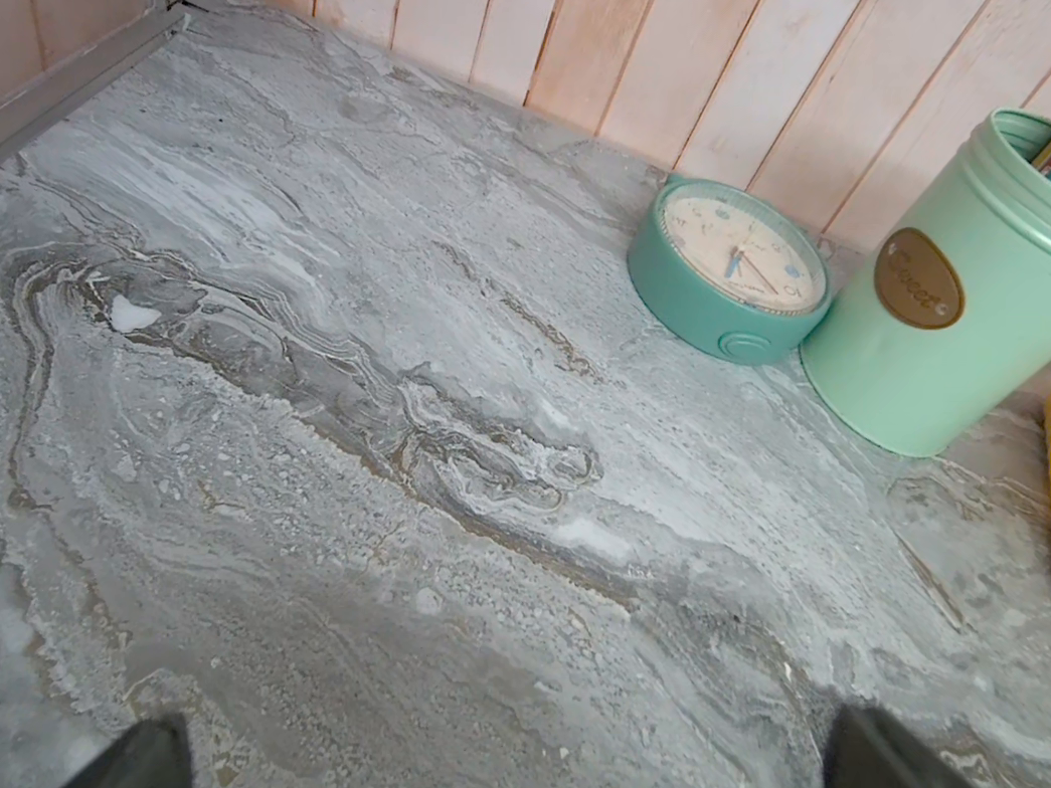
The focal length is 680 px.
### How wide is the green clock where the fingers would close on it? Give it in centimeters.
11.2 cm.

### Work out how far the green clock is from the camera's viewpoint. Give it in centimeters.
40.0 cm.

